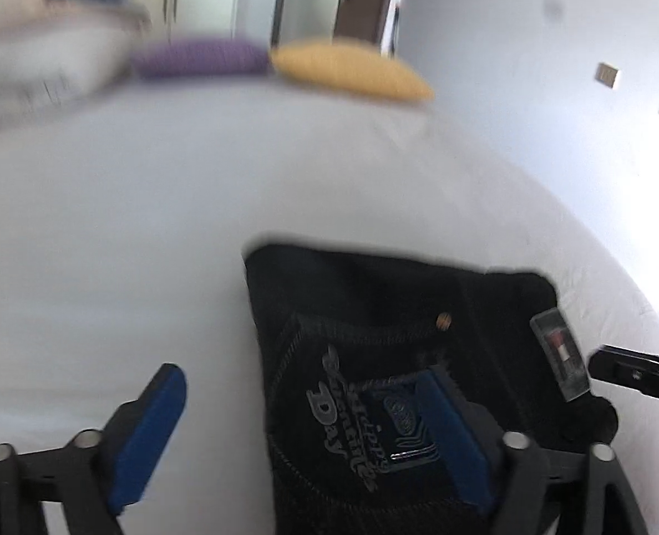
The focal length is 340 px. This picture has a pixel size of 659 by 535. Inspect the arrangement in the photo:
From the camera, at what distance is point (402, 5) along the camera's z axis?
2.48m

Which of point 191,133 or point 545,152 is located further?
point 545,152

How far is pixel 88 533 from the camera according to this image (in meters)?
0.04

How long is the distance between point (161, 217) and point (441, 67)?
8.876 feet

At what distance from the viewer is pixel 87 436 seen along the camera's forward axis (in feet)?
0.20

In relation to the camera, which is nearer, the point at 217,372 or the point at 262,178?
the point at 217,372

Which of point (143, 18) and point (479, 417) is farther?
point (143, 18)

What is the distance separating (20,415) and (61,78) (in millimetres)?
699

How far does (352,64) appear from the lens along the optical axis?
84.1 centimetres

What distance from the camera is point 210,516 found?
165mm

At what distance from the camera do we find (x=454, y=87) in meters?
2.22

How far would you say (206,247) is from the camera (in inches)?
13.62

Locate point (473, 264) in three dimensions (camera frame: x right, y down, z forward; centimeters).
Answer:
(18.4, -0.6, 40.9)

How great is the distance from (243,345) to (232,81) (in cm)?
89.9

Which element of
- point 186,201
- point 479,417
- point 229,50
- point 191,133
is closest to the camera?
point 479,417

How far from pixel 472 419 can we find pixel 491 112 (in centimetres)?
238.3

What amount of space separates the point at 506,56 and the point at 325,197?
207.3 centimetres

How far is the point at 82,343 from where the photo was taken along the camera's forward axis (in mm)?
231

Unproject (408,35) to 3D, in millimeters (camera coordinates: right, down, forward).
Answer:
(777, -2145, 2562)

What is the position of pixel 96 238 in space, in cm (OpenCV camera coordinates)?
(-26.5, -3.7, 32.4)

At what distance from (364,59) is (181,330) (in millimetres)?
909

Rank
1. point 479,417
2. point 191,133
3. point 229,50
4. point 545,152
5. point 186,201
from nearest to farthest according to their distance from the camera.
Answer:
1. point 479,417
2. point 186,201
3. point 191,133
4. point 229,50
5. point 545,152

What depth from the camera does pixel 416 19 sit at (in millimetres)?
2393
